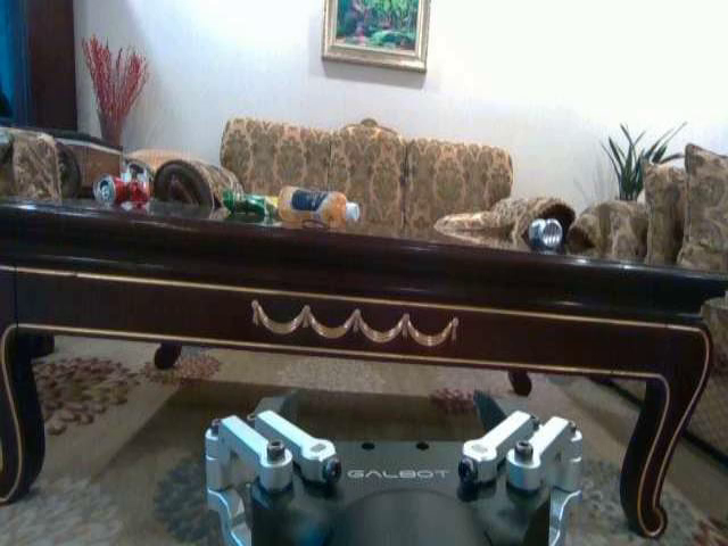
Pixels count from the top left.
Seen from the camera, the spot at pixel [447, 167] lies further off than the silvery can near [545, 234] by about 1.59m.
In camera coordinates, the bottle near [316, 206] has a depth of 0.87m.
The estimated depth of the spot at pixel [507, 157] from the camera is 2.59m.
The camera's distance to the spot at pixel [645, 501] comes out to 0.90m.
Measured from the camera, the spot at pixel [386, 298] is 0.81m away.
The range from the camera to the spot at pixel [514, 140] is 2.89m.
